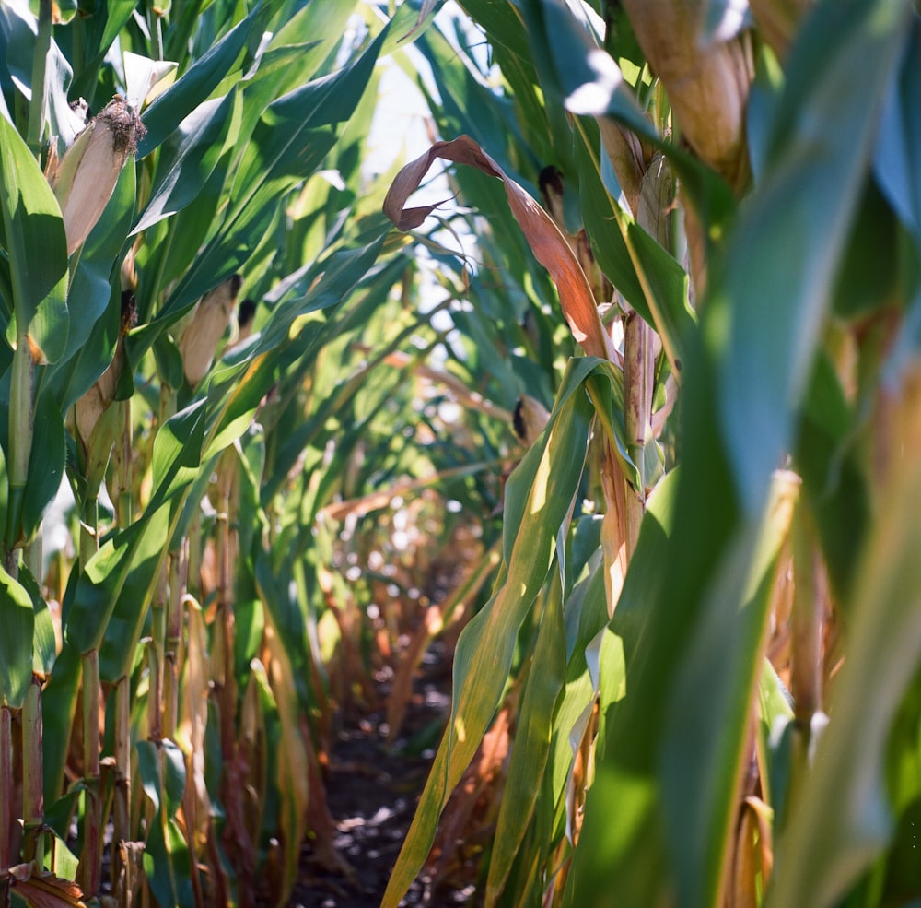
For this image, is the green stalk located at (x=122, y=684) less than 9.3 ft away from the camera?
(A) Yes
(B) No
A
Tell me the distance between the camera and the spot at (x=843, y=730).
(A) 3.1 ft
(B) 4.6 ft
A
I want to know how far the green leaf located at (x=275, y=170) is from the corn cob located at (x=94, y=169).
(A) 2.4 ft
(B) 1.2 ft
B
